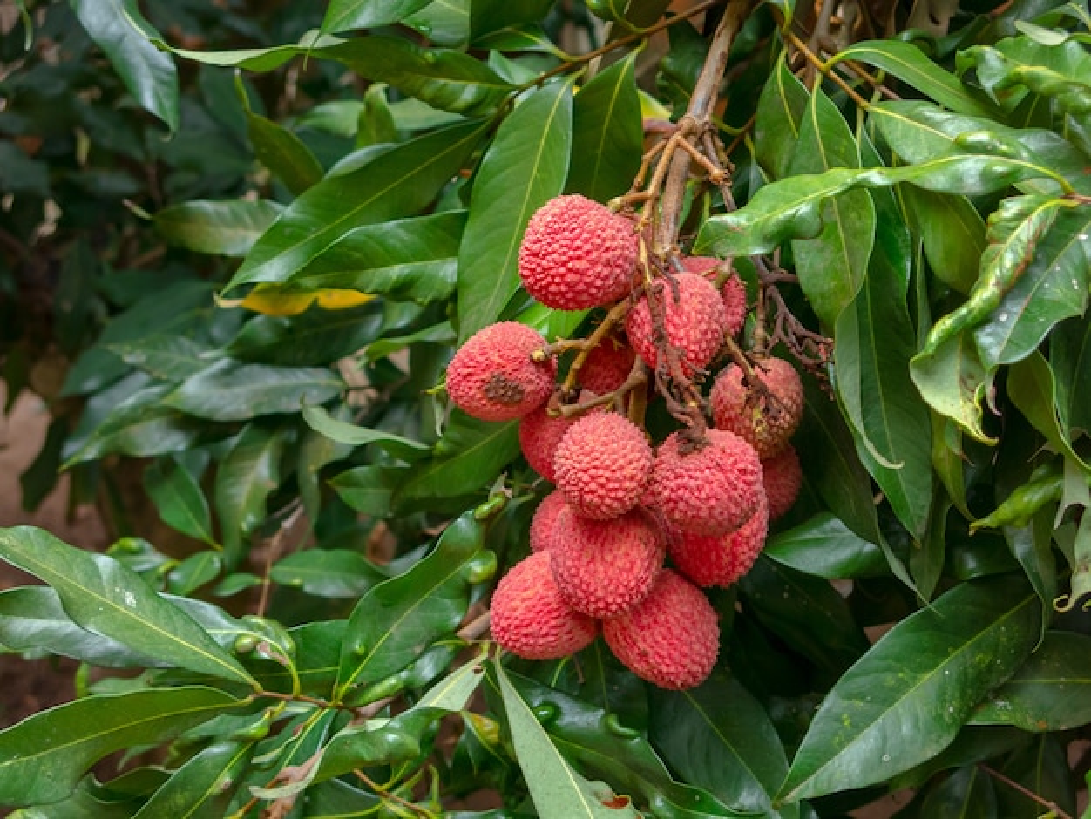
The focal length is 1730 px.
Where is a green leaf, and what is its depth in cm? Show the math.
Location: (915, 687)
Opposite edges: (783, 798), (1029, 591)
Apparent size = √((1029 - 783)² + (798 - 591)²) = 322 px
Real size ≈ 9.5 cm
Depth = focal length · real size / apparent size = 1730 · 9.5 / 322 = 51.0 cm
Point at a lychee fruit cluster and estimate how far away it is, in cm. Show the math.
Location: (607, 450)
Opposite edges: (610, 209), (649, 680)
Apparent size = √((649 - 610)² + (680 - 209)²) = 473 px
Real size ≈ 13.6 cm
Depth = focal length · real size / apparent size = 1730 · 13.6 / 473 = 49.7 cm
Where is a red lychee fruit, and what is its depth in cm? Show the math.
Location: (668, 635)
Opposite edges: (633, 671), (704, 596)
Apparent size = √((704 - 633)² + (671 - 596)²) = 103 px
Real size ≈ 3.0 cm
Depth = focal length · real size / apparent size = 1730 · 3.0 / 103 = 50.4 cm
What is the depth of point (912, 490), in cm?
50.1
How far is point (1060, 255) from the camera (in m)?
0.47
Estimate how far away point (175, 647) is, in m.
0.52
